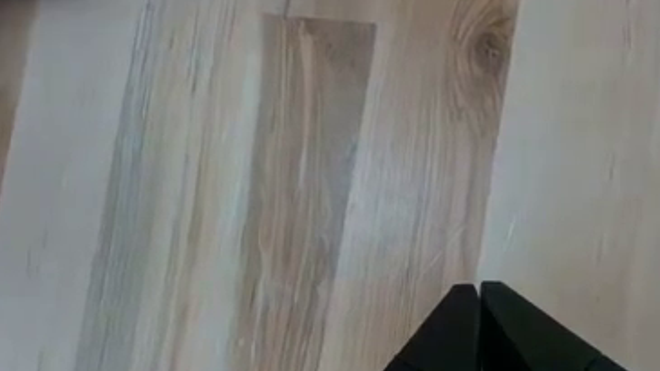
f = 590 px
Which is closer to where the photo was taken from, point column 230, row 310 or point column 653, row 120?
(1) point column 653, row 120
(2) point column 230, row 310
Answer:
(1)
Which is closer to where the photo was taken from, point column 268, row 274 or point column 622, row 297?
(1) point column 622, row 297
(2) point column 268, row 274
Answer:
(1)
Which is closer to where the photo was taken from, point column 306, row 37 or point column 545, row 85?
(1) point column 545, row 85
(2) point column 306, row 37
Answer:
(1)
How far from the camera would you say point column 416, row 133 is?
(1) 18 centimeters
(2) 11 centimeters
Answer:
(1)
